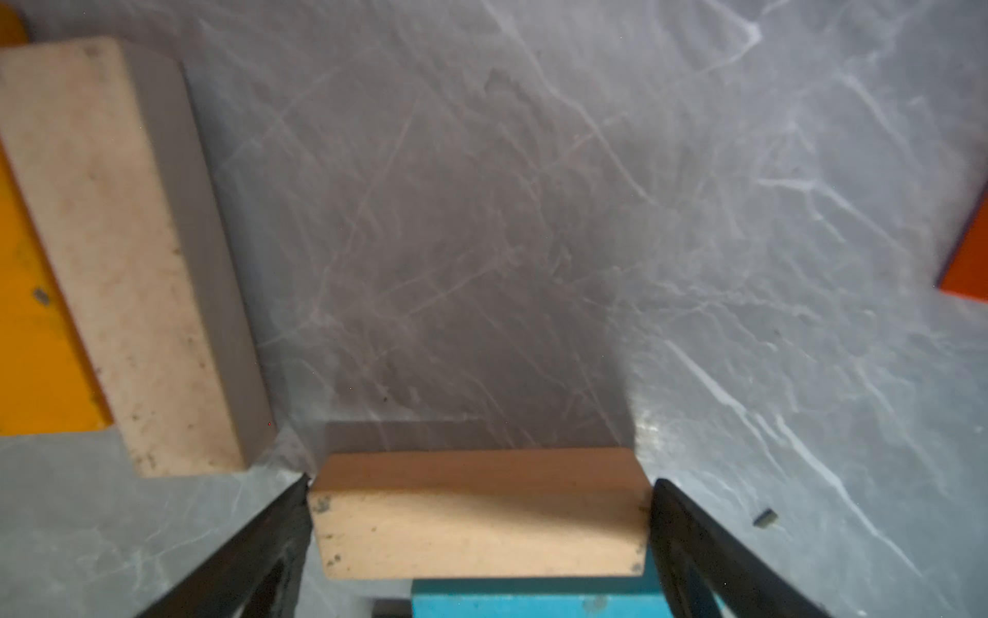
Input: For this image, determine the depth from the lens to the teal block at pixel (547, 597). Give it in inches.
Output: 3.9 inches
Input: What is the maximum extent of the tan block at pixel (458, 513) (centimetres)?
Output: 8.7 centimetres
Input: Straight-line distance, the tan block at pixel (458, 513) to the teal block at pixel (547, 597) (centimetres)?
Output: 3.8 centimetres
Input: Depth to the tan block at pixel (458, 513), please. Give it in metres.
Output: 0.089 metres
